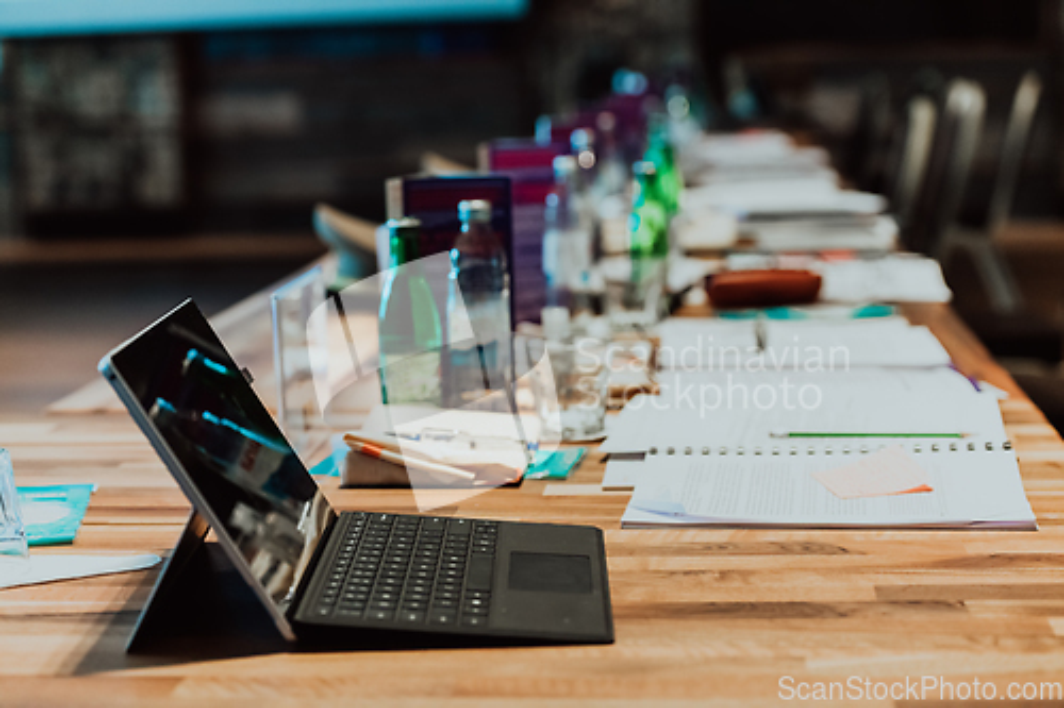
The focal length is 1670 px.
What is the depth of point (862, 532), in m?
1.24
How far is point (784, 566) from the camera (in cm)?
119.0
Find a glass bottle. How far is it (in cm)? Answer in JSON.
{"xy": [477, 313], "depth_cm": 153.6}
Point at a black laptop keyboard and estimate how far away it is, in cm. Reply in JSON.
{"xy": [411, 570], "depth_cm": 114.5}
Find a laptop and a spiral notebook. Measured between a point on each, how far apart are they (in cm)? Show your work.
Laptop: pixel (356, 543), depth ≈ 117.9 cm
Spiral notebook: pixel (813, 504), depth ≈ 127.6 cm
Offset across the image ≈ 33.9 cm
Depth offset = 127.6 - 117.9 = 9.7 cm
Total distance = sqrt(offset across the image^2 + depth offset^2) = sqrt(33.9^2 + 9.7^2) = 35.3 cm
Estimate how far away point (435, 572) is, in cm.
114.2
